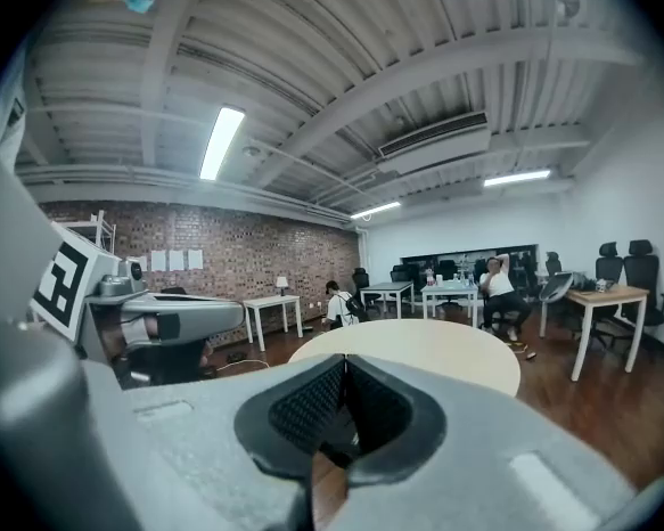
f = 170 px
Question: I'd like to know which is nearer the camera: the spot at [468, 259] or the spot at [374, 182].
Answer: spot at [374, 182]

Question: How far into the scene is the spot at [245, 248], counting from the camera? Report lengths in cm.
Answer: 295

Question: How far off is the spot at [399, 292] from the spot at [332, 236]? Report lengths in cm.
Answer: 245

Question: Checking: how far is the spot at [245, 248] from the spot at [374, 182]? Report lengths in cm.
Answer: 262

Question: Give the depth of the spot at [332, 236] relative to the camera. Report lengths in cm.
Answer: 458

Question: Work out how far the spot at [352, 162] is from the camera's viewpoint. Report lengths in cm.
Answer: 269

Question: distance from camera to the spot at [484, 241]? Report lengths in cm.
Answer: 319

